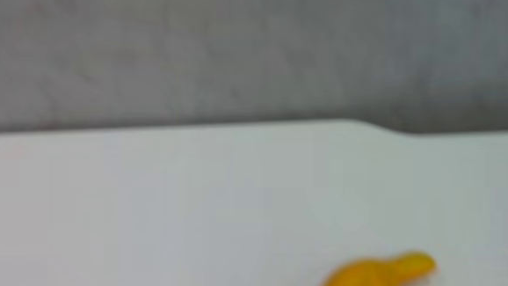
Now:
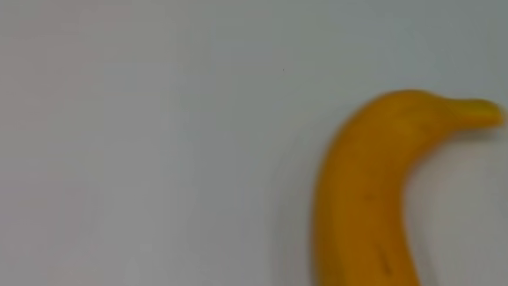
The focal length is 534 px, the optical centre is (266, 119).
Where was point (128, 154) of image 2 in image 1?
out of view
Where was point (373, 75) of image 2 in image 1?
[400, 235]
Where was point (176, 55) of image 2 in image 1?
[222, 208]
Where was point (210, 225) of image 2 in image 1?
out of view
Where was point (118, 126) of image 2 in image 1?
[172, 279]
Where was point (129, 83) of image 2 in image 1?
[182, 235]
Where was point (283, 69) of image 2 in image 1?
[318, 226]
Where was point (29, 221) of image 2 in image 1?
out of view
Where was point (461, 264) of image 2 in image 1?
out of view
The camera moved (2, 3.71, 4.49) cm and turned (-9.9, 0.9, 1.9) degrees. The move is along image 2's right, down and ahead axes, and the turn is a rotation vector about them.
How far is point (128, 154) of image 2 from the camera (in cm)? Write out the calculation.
Same point in image 1: out of view, so can't triangulate
Depth by eye ≈ 27.4 cm
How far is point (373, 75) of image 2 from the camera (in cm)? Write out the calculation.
Same point in image 1: (400, 235)
Lens distortion: small
Without the rotation = (400, 235) rotated by (9.9, -0.9, -1.9) degrees = (391, 137)
Parallax in y = 137 − 75 = 62 px
Pixels from centre = 137 − 119 = 18 px
Depth = (focal length × move down − pixels from centre × move ahead) / parallax = (534 × 3.71 − 18 × 4.49) / 62 = (1981.14 − 80.82) / 62 = 1900.32 / 62 = 30.7 cm
